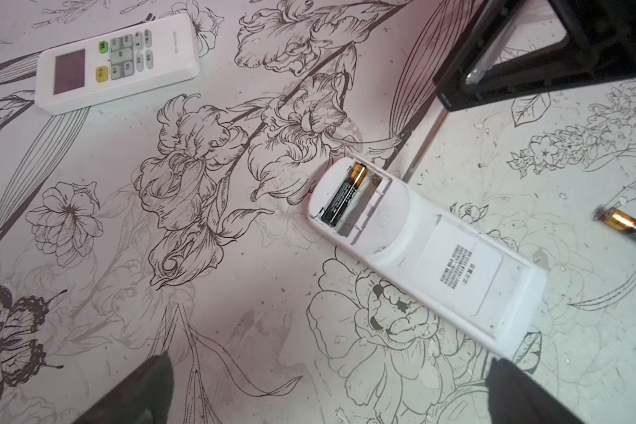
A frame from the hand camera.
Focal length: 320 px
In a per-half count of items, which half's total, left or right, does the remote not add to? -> Left
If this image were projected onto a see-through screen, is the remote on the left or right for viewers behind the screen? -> Left
